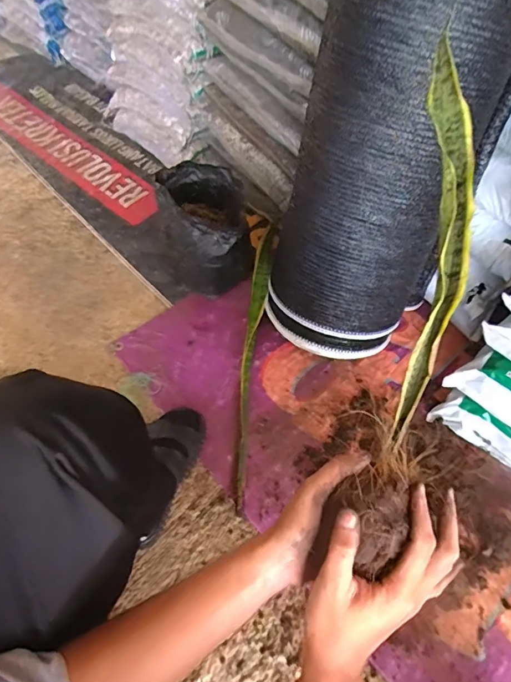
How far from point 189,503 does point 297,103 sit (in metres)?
0.751

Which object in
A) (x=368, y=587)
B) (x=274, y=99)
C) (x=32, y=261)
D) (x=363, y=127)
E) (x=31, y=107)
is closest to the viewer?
(x=368, y=587)

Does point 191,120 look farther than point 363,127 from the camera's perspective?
Yes

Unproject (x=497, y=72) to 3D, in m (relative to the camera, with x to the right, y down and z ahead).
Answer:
(0.303, -0.334, 0.553)

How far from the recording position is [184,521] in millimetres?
704

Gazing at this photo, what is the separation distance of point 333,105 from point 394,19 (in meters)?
0.118

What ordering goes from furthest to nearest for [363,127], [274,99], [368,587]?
[274,99] > [363,127] > [368,587]

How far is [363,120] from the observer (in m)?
0.580

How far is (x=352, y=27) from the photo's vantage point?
56.0 centimetres

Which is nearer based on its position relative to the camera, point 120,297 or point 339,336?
point 339,336

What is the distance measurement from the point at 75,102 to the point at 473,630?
150.9 centimetres

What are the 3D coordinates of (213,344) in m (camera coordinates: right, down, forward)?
(-0.085, 0.008, 0.879)

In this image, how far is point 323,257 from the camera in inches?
27.38

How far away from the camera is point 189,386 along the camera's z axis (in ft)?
2.711

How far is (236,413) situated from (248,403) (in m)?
0.029

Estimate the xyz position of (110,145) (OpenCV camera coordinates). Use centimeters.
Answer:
(-38.4, -51.5, 118.0)

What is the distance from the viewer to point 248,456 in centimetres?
75.7

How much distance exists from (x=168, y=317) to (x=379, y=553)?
2.265 ft

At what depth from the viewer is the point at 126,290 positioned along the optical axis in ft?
3.108

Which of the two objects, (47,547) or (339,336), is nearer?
(47,547)

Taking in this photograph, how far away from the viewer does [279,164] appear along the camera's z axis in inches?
37.47

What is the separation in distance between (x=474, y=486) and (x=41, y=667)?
0.677 m

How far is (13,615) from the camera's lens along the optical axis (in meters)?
0.310
